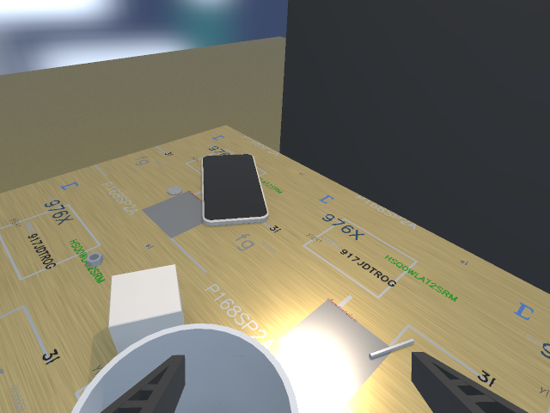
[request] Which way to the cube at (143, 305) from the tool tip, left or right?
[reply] Left.
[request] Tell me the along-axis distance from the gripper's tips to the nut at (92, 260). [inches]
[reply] 9.0 inches.
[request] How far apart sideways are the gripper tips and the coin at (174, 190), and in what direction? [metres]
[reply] 0.131 metres left.
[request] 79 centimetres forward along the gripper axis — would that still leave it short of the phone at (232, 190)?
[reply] No.
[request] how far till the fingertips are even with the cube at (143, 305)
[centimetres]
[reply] 13.6 centimetres.
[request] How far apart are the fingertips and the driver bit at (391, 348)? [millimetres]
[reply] 197 millimetres.
